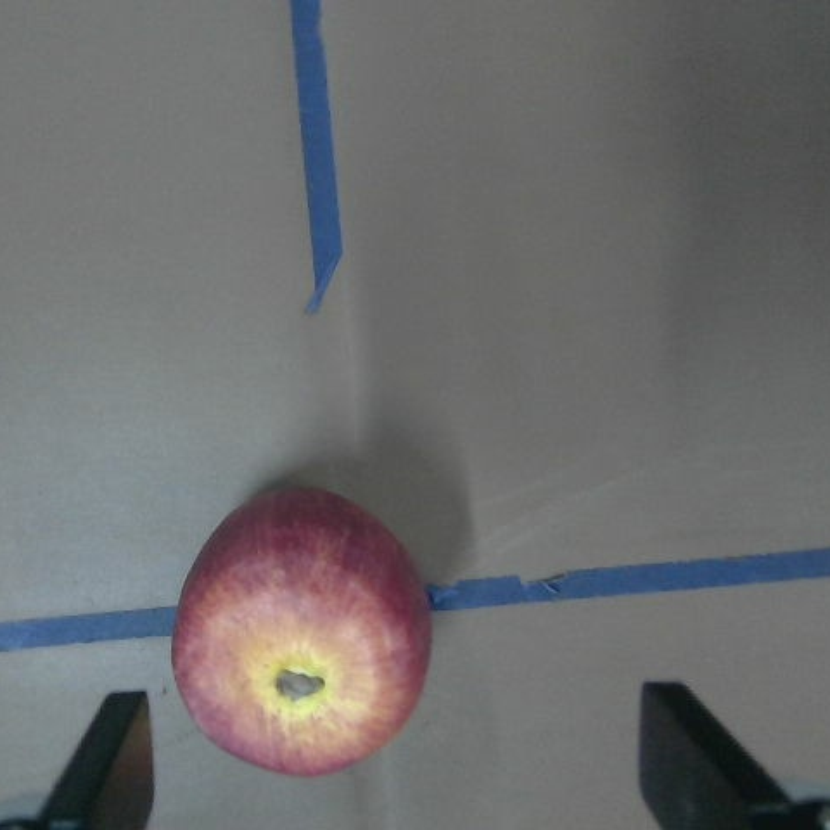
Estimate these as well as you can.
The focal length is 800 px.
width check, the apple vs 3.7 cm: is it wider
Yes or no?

Yes

